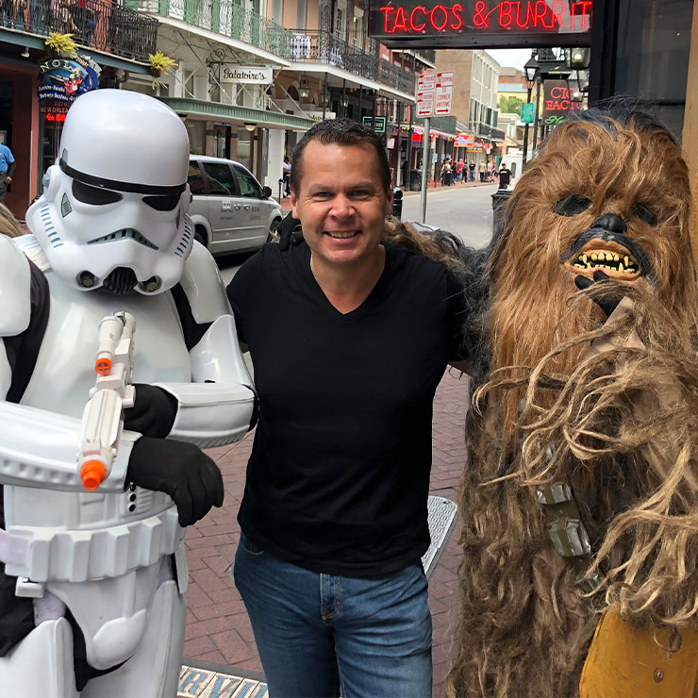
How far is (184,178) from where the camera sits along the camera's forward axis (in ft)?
6.28

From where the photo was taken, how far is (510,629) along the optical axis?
1994 millimetres

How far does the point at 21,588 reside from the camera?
68.4 inches

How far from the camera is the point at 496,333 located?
190cm

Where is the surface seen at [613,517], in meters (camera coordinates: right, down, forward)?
(0.55, 0.35, 1.72)

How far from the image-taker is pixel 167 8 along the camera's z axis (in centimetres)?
1864

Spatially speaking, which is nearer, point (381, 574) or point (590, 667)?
point (590, 667)

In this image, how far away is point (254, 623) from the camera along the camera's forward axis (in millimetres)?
2152

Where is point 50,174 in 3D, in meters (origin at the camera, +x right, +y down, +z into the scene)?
(-0.68, -0.40, 1.89)

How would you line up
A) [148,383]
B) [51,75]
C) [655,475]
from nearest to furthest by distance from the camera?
1. [655,475]
2. [148,383]
3. [51,75]

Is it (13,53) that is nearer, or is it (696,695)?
(696,695)

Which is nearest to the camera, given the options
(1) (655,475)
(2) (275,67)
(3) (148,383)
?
(1) (655,475)

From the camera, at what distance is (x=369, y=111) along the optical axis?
118 feet

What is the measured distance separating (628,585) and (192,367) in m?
1.09

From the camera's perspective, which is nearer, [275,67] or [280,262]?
[280,262]

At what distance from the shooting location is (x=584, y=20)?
4.61 metres

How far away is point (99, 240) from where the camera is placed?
5.87 feet

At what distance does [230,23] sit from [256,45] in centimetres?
141

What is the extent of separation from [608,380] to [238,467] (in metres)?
3.81

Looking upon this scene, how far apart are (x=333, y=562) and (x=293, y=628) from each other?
232mm

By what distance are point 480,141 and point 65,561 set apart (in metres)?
68.8

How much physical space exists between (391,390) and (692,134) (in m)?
2.10

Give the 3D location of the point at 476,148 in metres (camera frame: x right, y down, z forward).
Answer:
(9.55, -14.98, 61.59)
